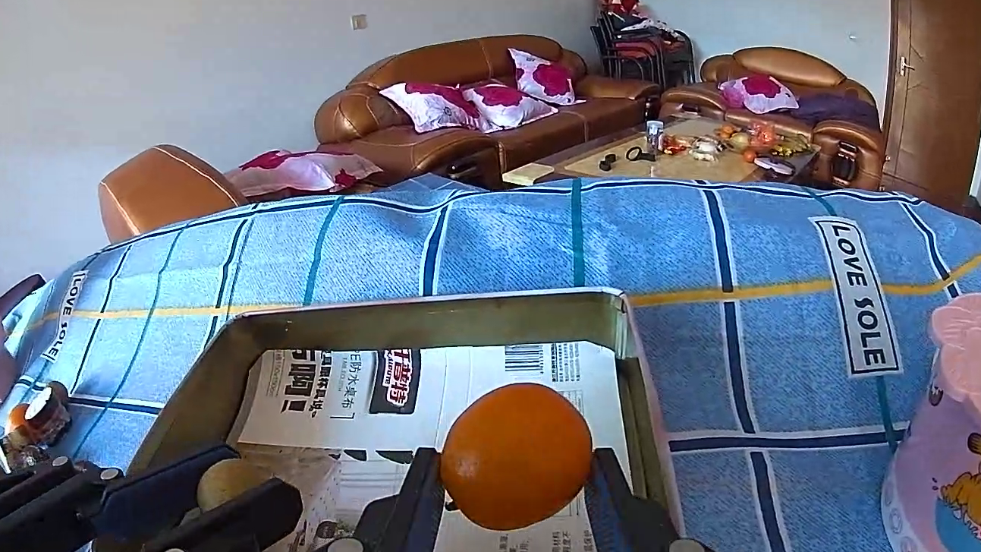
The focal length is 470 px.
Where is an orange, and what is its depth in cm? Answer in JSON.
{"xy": [520, 449], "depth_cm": 10.5}
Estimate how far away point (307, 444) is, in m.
0.200
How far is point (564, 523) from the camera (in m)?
0.159
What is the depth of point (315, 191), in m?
1.240
